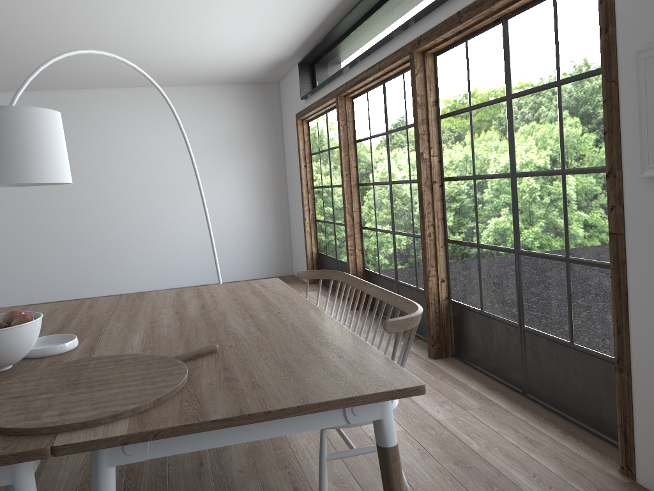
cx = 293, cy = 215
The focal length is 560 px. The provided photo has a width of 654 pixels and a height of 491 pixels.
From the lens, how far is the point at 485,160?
3.43 m

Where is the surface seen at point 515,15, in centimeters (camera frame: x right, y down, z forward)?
(118, -107, 303)

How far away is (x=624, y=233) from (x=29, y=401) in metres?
2.20

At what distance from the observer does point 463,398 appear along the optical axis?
3.28 meters

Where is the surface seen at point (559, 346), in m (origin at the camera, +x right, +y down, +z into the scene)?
(1.37, 0.68, 2.90)

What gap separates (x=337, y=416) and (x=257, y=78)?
687cm

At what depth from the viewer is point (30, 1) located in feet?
14.0

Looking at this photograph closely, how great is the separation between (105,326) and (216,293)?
740mm

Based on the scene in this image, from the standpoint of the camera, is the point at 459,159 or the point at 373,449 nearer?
the point at 373,449

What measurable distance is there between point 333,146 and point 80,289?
13.2 ft

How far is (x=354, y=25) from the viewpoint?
5344 millimetres

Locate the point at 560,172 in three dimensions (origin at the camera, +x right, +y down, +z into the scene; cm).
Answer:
(131, -21, 278)

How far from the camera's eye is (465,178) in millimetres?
3664

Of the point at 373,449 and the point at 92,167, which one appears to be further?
the point at 92,167

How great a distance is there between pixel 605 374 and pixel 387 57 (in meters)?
2.73

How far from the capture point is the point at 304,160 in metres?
7.41

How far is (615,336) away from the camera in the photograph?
2.33 meters

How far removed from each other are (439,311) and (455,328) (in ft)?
0.50

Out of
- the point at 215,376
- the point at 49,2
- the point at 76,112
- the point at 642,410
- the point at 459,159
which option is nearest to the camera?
the point at 215,376

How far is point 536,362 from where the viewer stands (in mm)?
3108

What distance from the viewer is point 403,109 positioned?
14.8 feet

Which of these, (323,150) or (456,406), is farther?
(323,150)

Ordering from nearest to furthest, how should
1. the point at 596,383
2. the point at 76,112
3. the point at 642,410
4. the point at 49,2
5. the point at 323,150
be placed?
the point at 642,410, the point at 596,383, the point at 49,2, the point at 323,150, the point at 76,112
